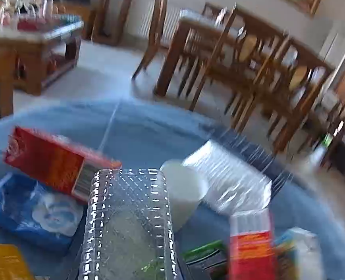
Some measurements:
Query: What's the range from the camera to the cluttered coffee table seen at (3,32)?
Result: The cluttered coffee table seen at (3,32) sits about 133.9 centimeters away.
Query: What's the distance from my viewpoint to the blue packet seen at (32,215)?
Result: I'd estimate 15.1 centimeters.
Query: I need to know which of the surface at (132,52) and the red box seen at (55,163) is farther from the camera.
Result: The surface at (132,52) sits farther back.
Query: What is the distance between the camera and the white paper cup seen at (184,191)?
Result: 18.4 centimeters, roughly.
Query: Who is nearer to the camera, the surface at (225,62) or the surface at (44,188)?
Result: It's the surface at (44,188).
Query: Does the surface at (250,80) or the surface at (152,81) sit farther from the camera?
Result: That would be the surface at (152,81).
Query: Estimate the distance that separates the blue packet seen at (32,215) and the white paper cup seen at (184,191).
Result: About 11.7 centimeters apart.
